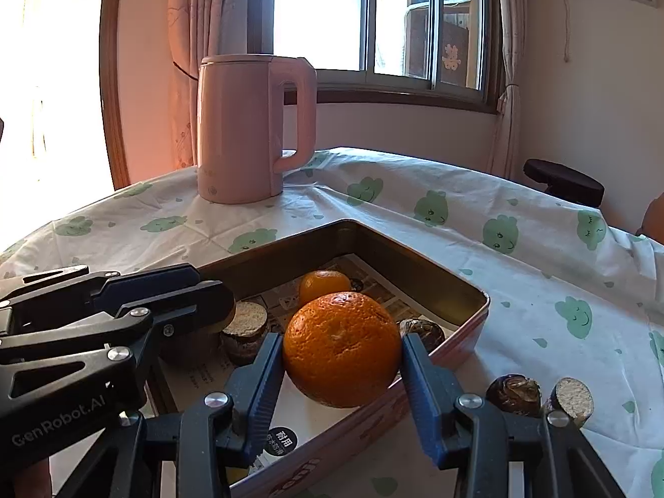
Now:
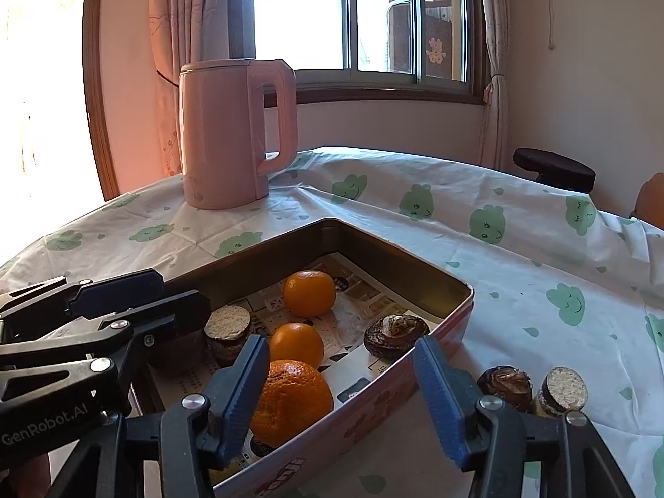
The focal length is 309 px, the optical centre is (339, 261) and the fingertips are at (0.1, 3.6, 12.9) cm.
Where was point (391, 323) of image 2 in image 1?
[408, 326]
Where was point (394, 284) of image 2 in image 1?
[408, 288]
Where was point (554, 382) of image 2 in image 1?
[562, 392]
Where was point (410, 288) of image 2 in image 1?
[424, 293]
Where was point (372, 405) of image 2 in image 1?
[389, 408]
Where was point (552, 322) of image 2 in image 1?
[559, 334]
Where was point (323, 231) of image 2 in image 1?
[340, 232]
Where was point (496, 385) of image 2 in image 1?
[507, 392]
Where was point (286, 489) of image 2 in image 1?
[298, 488]
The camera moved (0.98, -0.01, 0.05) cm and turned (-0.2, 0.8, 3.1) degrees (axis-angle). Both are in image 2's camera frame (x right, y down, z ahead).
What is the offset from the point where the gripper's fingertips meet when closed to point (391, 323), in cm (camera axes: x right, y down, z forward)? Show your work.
In image 1: (408, 326)
Lens distortion: small
Without the rotation = (408, 326) rotated by (0.2, -0.8, -3.1) degrees = (407, 321)
Shift in x = 407 - 391 = 16 px
Pixels from centre = 407 - 339 = 68 px
Depth = (focal length * move right - pixels from centre * move ahead) / shift = (309 * 0.98 - 68 * 0.05) / 16 = (302.82 - 3.4) / 16 = 299.42 / 16 = 18.7 cm
Right of the camera = (x - centre x) * depth / focal length = (391 - 339) * 18.7 / 309 = 3.1 cm
Down from the camera = (y - centre y) * depth / focal length = (323 - 261) * 18.7 / 309 = 3.8 cm
Offset = (right, down, depth) - fingertips = (3.1, 3.8, 18.7) - (0.1, 3.6, 12.9) = (3.0, 0.2, 5.8) cm
Between the fingers? no
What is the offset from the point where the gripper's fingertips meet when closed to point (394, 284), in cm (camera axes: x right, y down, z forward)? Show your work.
In image 1: (408, 288)
Lens distortion: too large to triangulate
Depth ~ 24.6 cm
Right of the camera = (x - centre x) * depth / focal length = (394 - 339) * 24.6 / 309 = 4.4 cm
Down from the camera = (y - centre y) * depth / focal length = (284 - 261) * 24.6 / 309 = 1.8 cm
Offset = (right, down, depth) - fingertips = (4.4, 1.8, 24.6) - (0.1, 3.6, 12.9) = (4.3, -1.8, 11.7) cm
Between the fingers? no
